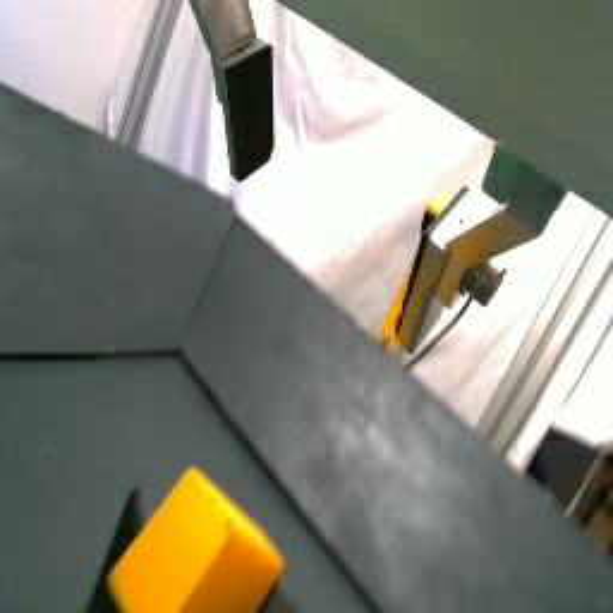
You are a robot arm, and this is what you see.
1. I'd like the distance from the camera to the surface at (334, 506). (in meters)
Along the camera's viewing axis, the surface at (334, 506) is 0.423 metres out.
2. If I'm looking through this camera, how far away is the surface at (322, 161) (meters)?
The camera is separated from the surface at (322, 161) by 0.726 metres.
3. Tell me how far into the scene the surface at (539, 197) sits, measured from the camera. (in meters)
In camera coordinates, the surface at (539, 197) has a depth of 0.114 metres.
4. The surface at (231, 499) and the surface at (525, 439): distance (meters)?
A string stretched from the surface at (231, 499) to the surface at (525, 439) would measure 0.379 metres.
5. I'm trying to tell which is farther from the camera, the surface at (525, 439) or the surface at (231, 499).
Of the surface at (525, 439) and the surface at (231, 499), the more distant from the viewpoint is the surface at (525, 439).
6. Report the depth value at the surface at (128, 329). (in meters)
The surface at (128, 329) appears at a camera distance of 0.462 metres.
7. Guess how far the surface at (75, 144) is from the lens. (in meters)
The surface at (75, 144) lies at roughly 0.429 metres from the camera.
